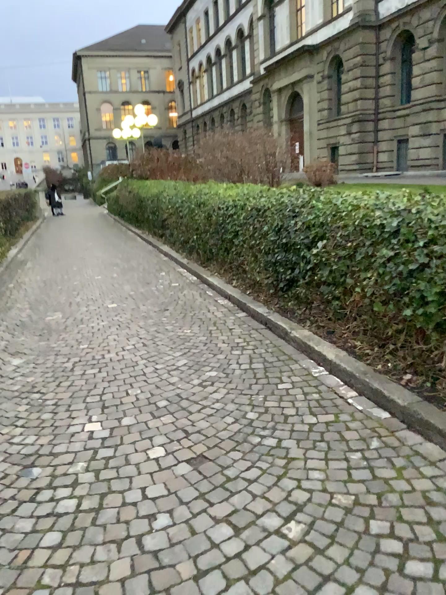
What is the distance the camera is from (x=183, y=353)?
4.10m

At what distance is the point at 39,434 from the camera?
2920 mm

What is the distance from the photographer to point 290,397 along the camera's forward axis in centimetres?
318

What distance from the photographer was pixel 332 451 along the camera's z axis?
8.28 ft

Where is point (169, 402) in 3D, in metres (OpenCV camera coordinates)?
(-0.34, 0.73, 3.22)

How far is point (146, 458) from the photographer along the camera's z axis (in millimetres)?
2584

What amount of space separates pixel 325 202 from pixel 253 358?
170cm

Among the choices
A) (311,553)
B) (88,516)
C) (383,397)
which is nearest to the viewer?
(311,553)

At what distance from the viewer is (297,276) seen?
187 inches

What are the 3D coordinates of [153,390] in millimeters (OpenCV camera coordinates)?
(-478, 692, 3416)

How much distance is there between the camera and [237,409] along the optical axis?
3068 mm

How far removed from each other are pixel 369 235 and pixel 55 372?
8.72 ft

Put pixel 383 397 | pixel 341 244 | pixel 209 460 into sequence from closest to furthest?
pixel 209 460
pixel 383 397
pixel 341 244

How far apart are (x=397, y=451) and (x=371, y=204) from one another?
2074 mm

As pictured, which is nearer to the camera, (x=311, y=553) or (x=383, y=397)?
(x=311, y=553)

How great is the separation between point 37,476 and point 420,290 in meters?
2.49

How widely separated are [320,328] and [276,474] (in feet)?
6.84

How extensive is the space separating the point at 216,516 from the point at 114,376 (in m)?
1.83

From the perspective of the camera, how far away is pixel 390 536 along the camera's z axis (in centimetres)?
191

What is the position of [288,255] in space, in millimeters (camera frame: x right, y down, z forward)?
(659, -352, 4902)

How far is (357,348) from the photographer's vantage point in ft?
12.2

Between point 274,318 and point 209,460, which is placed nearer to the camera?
point 209,460
